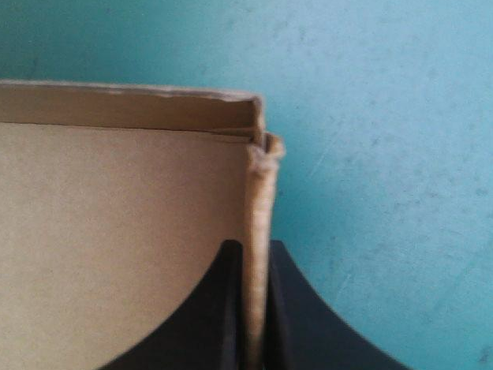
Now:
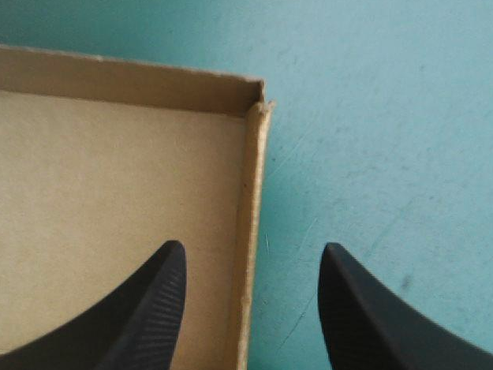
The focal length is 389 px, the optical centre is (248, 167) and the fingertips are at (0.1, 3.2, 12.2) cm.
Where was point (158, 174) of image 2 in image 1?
[120, 224]
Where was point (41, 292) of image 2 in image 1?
out of view
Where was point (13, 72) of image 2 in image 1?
out of view
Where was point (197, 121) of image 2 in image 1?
[169, 144]
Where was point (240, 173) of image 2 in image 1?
[235, 217]
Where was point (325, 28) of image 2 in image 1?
out of view
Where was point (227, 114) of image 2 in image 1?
[212, 133]
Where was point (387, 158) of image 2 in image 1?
[453, 179]
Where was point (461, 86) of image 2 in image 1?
out of view
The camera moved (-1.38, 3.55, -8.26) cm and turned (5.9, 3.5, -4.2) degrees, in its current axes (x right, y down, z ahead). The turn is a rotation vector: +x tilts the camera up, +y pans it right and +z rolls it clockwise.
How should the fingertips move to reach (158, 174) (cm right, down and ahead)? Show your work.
Match in image 1: (120, 224)
Lens distortion: small
With the camera's turn undone = (120, 224) rotated by (-5.9, -3.5, 4.2) degrees = (85, 257)
Parallax in y = 257 − 174 = 83 px
Pixels from centre = 257 − 167 = 90 px
Depth = (focal length × move down − pixels from centre × move ahead) / parallax = (389 × 3.55 − 90 × (-8.26)) / 83 = (1380.95 − (-743.4)) / 83 = 2124.35 / 83 = 25.6 cm
Right of the camera = (x − centre x) × depth / focal length = (158 − 248) × 25.6 / 389 = -5.9 cm
Down from the camera = (y − centre y) × depth / focal length = (174 − 167) × 25.6 / 389 = 0.5 cm
Offset = (right, down, depth) − fingertips = (-5.9, 0.5, 25.6) − (0.1, 3.2, 12.2) = (-6.0, -2.7, 13.4) cm
Is that point where the fingertips would close? no
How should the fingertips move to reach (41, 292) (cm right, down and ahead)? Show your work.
Match in image 1: out of view, so can't triangulate
Depth by eye ≈ 25.6 cm
Right of the camera = (x − centre x) × depth / focal length = (41 − 248) × 25.6 / 389 = -13.6 cm
Down from the camera = (y − centre y) × depth / focal length = (292 − 167) × 25.6 / 389 = 8.2 cm
Offset = (right, down, depth) − fingertips = (-13.6, 8.2, 25.6) − (0.1, 3.2, 12.2) = (-13.7, 5.0, 13.4) cm
Is that point where the fingertips would close? no
